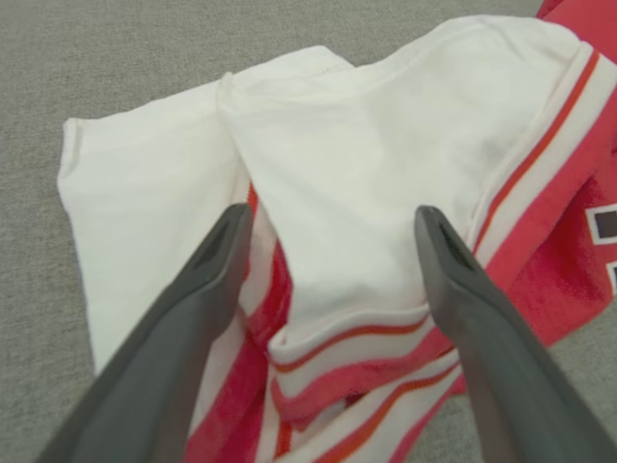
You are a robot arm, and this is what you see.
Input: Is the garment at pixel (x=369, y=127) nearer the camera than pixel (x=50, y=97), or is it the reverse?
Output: the garment at pixel (x=369, y=127)
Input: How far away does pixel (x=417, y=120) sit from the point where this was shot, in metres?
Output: 0.126 m
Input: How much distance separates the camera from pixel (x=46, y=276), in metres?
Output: 0.135 m
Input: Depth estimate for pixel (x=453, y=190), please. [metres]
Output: 0.114 m
